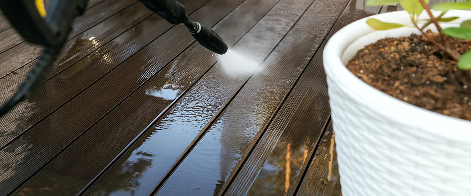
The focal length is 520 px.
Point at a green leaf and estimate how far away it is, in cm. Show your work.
Location: (382, 25)
Edge pixels: (366, 23), (404, 26)
Span in the image = √((404 − 366)² + (26 − 23)²) = 38 px
Physical span ≈ 6.5 cm
Depth = focal length × physical span / span in the image = 520 × 6.5 / 38 = 88.9 cm
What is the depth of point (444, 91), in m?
0.807
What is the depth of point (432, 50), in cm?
89.7
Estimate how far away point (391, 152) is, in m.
0.798
